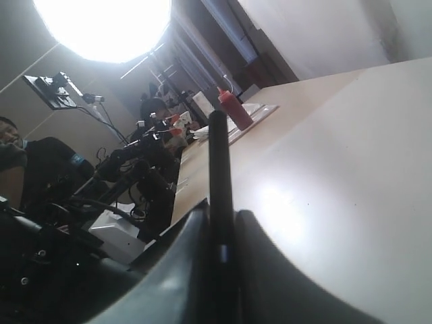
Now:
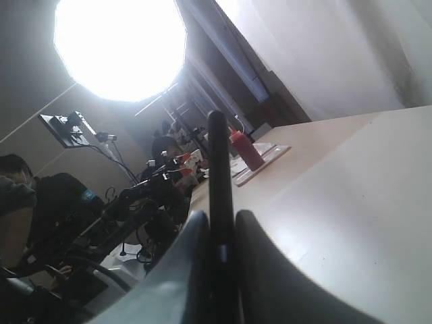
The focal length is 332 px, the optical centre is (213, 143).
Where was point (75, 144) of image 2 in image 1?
[62, 105]
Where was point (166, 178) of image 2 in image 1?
[156, 138]
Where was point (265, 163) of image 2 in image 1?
[254, 122]
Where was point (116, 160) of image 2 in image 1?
[105, 122]
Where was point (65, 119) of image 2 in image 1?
[50, 80]
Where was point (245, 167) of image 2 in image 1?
[234, 127]
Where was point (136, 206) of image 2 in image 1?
[128, 166]
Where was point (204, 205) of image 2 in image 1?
[194, 166]
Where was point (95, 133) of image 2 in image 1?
[82, 94]
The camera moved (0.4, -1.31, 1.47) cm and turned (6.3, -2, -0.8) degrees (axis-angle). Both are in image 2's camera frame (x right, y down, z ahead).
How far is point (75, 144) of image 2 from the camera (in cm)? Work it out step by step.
Match in image 1: (62, 105)
Lens distortion: small
Corrected for the turn = (62, 105) rotated by (-6.3, 2, 0.8) degrees = (77, 140)
Parallax in y = 140 − 144 = -4 px, too small to triangulate
Depth ≈ 142.5 cm
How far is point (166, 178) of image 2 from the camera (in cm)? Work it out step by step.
Match in image 1: (156, 138)
Lens distortion: small
Corrected for the turn = (156, 138) rotated by (-6.3, 2, 0.8) degrees = (167, 174)
Parallax in y = 174 − 178 = -4 px, too small to triangulate
Depth ≈ 117.4 cm
